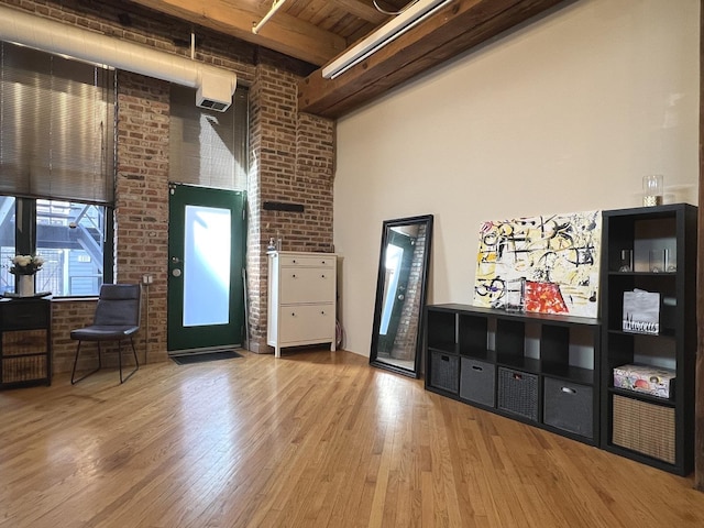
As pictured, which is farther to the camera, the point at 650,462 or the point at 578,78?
the point at 578,78

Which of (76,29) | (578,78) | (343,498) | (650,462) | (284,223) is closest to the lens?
(343,498)

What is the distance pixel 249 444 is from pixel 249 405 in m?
0.72

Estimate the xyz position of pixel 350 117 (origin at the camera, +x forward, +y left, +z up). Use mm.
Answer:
(5410, 22, 1936)

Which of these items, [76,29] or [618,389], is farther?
[76,29]

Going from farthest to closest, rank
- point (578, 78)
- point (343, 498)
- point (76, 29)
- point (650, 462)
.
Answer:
1. point (76, 29)
2. point (578, 78)
3. point (650, 462)
4. point (343, 498)

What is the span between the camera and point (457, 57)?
3.98 metres

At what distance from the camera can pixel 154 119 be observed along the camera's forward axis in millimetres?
4637

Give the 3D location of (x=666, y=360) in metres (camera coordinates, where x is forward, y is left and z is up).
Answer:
(2.58, -1.97, -0.60)

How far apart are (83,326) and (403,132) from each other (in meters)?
3.98

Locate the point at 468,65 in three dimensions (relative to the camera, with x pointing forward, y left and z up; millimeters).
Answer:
(3879, -1097, 1877)

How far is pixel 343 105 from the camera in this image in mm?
5145

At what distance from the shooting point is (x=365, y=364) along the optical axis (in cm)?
457

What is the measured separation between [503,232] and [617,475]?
1.90m

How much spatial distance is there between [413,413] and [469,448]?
25.0 inches

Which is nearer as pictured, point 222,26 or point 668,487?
point 668,487

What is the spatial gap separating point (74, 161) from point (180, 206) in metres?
1.14

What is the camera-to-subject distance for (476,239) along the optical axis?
12.3ft

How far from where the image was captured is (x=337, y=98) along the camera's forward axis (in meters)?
4.94

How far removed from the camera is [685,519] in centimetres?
183

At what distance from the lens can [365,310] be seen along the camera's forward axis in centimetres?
503

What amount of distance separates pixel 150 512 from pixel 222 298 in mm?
3603

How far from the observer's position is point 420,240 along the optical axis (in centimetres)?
429
